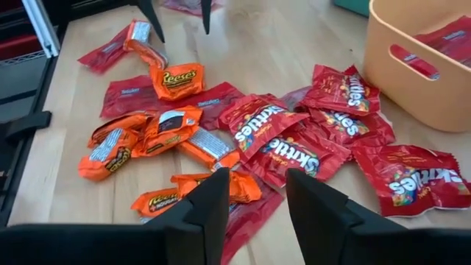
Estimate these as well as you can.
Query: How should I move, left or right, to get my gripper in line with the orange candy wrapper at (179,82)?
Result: left
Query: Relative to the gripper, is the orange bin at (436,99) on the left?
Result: nope
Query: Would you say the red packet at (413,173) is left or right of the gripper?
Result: right
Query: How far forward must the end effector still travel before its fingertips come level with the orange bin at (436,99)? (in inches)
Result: 4.0 inches
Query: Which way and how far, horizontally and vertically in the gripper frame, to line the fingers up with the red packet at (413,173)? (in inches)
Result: 5.2 inches to the right, then 1.6 inches down
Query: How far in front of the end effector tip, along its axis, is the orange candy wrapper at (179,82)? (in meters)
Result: 0.206 meters
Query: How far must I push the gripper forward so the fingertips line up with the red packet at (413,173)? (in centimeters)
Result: 7.3 centimeters
